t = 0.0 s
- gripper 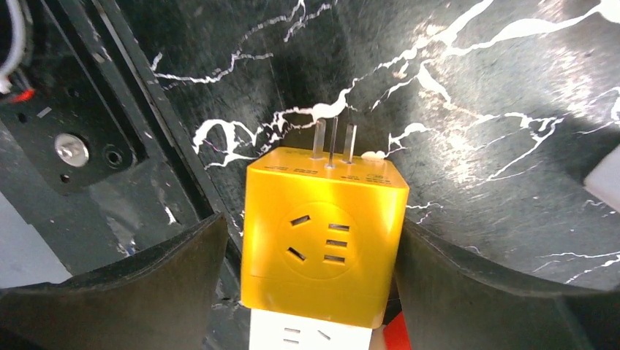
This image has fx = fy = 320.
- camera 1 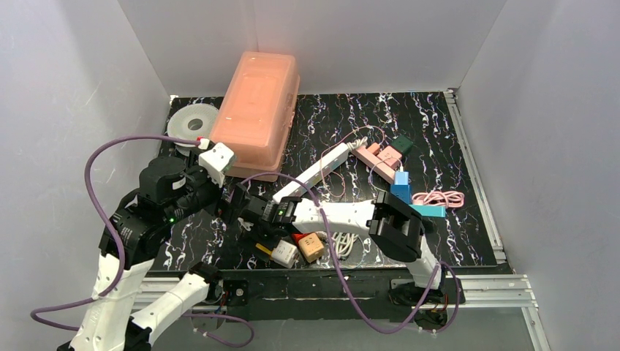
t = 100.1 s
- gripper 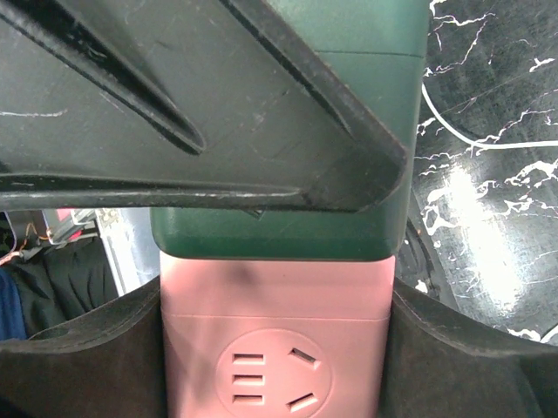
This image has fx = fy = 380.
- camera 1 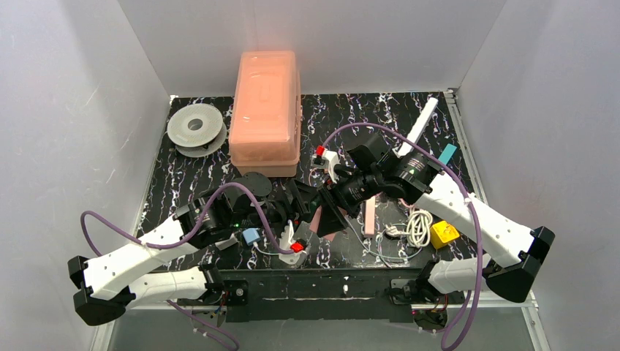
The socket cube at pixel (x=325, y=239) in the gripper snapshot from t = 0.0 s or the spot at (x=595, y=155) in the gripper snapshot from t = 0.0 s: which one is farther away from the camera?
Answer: the spot at (x=595, y=155) in the gripper snapshot from t = 0.0 s
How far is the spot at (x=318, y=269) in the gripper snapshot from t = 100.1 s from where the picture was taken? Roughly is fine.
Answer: about 9 centimeters
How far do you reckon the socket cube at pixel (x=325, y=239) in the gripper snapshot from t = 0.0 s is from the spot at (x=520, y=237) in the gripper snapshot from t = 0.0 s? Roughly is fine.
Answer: about 12 centimeters
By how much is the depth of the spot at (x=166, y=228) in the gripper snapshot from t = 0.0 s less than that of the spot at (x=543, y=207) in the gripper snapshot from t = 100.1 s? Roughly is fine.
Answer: 10 centimeters
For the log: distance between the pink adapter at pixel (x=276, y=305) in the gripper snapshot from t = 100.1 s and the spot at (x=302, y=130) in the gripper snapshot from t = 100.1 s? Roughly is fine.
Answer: about 4 centimeters
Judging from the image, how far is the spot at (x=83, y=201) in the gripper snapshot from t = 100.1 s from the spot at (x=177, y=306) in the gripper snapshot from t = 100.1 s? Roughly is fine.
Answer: about 4 centimeters
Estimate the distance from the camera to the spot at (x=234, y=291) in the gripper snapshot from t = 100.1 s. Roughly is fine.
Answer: about 9 centimeters
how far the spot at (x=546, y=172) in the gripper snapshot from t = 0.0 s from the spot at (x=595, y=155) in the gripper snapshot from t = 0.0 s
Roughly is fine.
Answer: about 2 centimeters
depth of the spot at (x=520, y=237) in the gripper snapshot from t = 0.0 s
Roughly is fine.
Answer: about 17 centimeters
